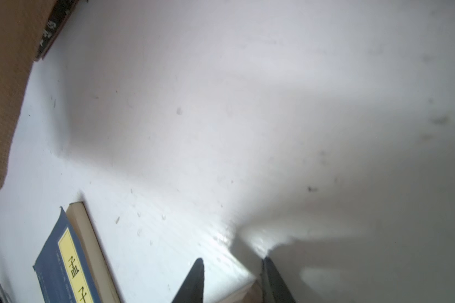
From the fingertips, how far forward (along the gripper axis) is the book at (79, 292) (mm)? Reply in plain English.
The approach-axis offset between the TCP and the book at (79, 292) is 38 millimeters.
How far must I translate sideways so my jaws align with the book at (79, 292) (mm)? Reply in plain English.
Relative to the jaws, the side-to-side position of the book at (79, 292) is 141 millimeters left.
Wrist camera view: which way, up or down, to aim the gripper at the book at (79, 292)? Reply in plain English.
Seen from the hand camera, aiming at the book at (79, 292) calls for a shift down.
